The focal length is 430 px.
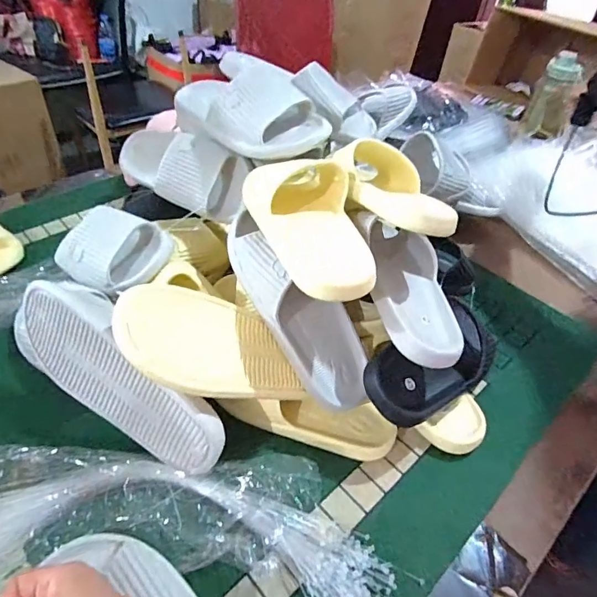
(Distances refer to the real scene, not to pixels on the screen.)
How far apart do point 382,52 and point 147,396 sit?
8.647 ft

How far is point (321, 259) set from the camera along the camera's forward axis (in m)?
0.441

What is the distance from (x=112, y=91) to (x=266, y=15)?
956 millimetres

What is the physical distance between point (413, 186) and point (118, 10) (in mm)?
2233

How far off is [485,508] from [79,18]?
2.569 meters

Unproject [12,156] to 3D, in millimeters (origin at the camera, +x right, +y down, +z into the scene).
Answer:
(-1178, -584, 1773)

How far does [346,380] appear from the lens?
0.486 meters

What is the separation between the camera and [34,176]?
1859mm

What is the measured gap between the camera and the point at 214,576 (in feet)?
1.289

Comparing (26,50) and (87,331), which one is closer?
(87,331)

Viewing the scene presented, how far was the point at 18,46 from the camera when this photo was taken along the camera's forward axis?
2035 mm

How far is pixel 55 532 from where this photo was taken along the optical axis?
1.323 feet

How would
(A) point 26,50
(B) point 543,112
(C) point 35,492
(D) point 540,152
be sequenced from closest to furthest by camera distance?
(C) point 35,492 → (D) point 540,152 → (B) point 543,112 → (A) point 26,50

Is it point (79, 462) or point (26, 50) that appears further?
point (26, 50)

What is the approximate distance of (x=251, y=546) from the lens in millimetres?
385

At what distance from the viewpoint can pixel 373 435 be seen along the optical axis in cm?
49.7

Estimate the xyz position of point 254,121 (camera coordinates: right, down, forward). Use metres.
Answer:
(-0.058, -0.229, 0.557)

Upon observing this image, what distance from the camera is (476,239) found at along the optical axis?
2.822 ft

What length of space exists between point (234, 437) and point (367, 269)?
23.6 centimetres

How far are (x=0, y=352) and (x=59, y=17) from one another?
7.165ft

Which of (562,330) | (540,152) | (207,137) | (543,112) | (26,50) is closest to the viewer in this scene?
(207,137)

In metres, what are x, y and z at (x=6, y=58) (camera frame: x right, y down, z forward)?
(-1.271, -1.047, 1.877)

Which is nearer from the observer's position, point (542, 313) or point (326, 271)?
point (326, 271)
